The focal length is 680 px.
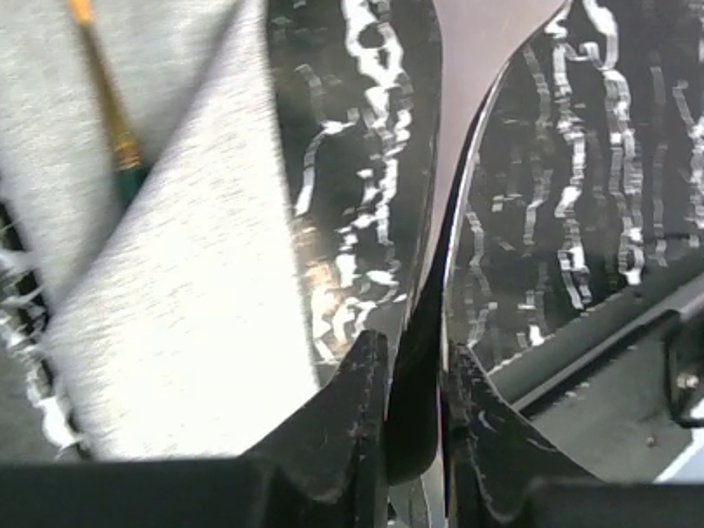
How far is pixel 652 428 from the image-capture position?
473mm

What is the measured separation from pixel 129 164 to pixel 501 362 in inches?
9.06

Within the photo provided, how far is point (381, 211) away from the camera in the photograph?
307mm

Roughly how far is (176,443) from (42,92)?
4.71 inches

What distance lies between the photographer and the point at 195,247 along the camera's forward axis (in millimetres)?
231

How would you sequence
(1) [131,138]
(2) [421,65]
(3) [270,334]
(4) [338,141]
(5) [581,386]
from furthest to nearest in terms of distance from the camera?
(5) [581,386] → (2) [421,65] → (4) [338,141] → (3) [270,334] → (1) [131,138]

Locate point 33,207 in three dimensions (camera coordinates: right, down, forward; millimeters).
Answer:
(-91, -16, 208)

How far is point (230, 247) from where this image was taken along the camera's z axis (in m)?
0.240

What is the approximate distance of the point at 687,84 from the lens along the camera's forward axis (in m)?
0.451

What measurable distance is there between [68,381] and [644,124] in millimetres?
368

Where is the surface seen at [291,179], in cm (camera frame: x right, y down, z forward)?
(-2.4, -3.4, 27.8)

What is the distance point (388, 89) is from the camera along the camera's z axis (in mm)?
300

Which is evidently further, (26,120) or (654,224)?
(654,224)

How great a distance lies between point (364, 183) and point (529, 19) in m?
0.190

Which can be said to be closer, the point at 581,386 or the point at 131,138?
the point at 131,138

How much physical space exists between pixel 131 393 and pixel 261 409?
4.8cm

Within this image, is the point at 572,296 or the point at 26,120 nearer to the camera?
the point at 26,120

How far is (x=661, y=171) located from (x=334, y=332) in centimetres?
28.0

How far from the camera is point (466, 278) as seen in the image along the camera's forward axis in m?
0.345

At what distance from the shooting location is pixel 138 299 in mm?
221

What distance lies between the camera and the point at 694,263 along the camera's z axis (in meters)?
0.493

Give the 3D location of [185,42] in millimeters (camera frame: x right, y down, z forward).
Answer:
(-53, -71, 224)

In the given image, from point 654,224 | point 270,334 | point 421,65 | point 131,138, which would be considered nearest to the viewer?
point 131,138
